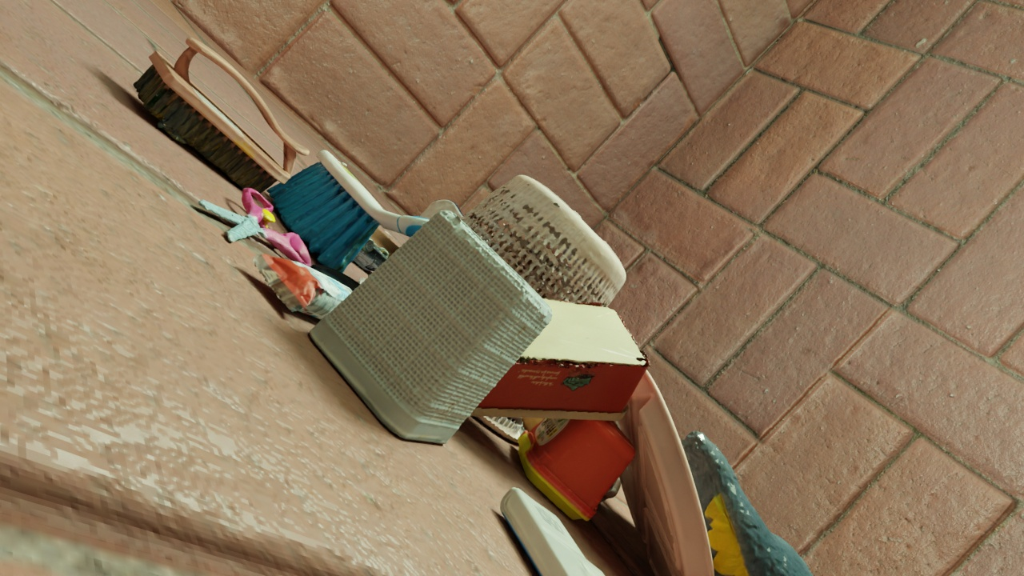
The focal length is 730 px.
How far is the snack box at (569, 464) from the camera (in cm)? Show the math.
Edges: (518, 453), (635, 453)
Real size ≈ 10.0 cm
Apparent size = 635 - 518 = 117 px
Depth = focal length × real size / apparent size = 730 × 10.0 / 117 = 62.4 cm
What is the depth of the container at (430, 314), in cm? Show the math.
Edges: (502, 258), (361, 401)
Real size ≈ 12.3 cm
Apparent size = √((502 - 361)² + (401 - 258)²) = 201 px
Depth = focal length × real size / apparent size = 730 × 12.3 / 201 = 44.7 cm
